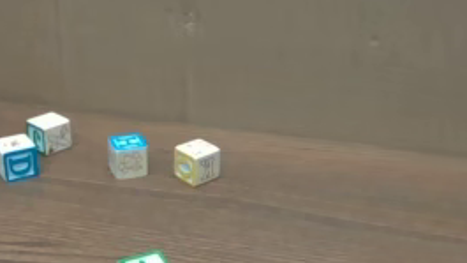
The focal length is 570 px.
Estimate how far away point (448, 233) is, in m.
0.476
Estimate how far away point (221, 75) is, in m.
0.619
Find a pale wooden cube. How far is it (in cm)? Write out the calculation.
Position in the image: (196, 154)
Edges: (197, 140), (197, 186)
Apparent size = 186 − 140 = 46 px
Actual size ≈ 4.2 cm
Distance from the camera = focal length × actual size / apparent size = 570 × 4.2 / 46 = 52.0 cm
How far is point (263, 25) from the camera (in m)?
0.588
